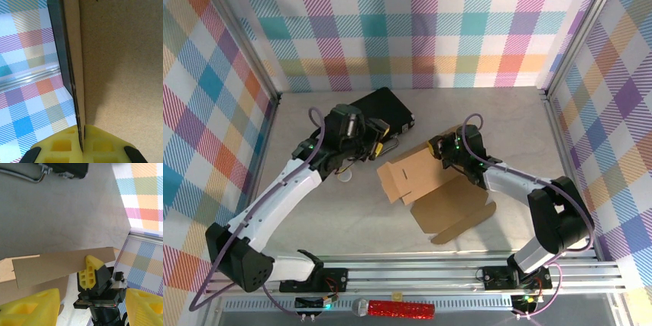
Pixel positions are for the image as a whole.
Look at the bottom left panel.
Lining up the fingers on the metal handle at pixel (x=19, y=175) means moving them 14.7 centimetres to the left and 8.2 centimetres up.
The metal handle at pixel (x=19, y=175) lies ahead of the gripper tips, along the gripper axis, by 23.3 centimetres.
